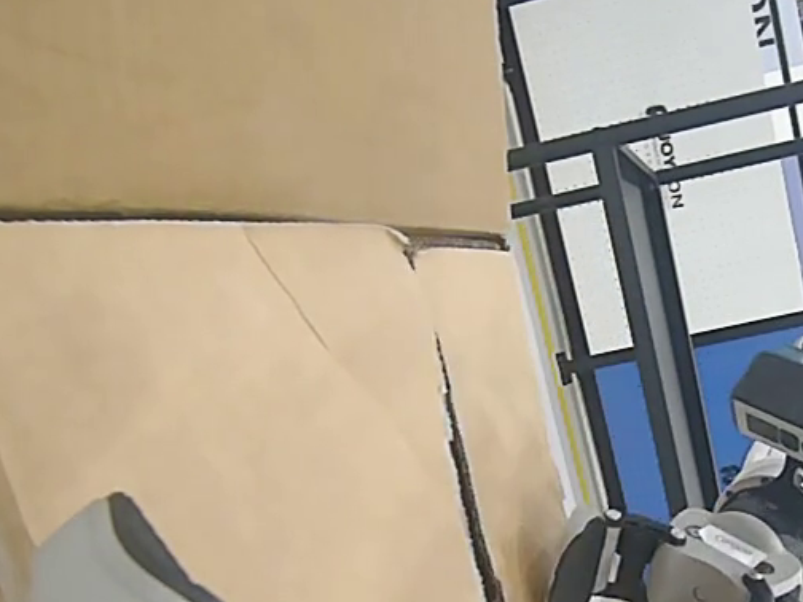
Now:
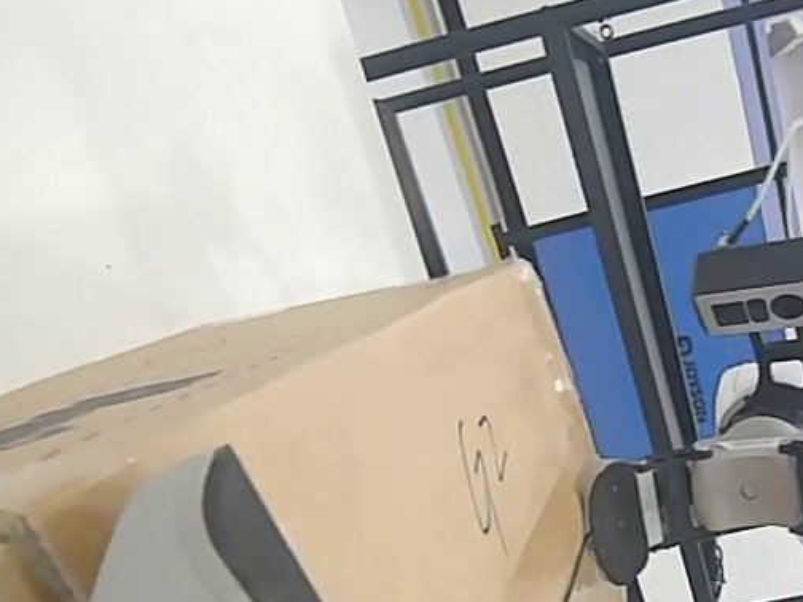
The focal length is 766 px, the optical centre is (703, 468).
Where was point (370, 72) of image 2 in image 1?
hidden
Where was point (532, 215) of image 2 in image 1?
[594, 345]
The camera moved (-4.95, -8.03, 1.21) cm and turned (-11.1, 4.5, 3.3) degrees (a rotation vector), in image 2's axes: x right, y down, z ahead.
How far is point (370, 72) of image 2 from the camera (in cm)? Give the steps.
In image 1: hidden, so can't triangulate
Estimated depth: about 81.0 cm
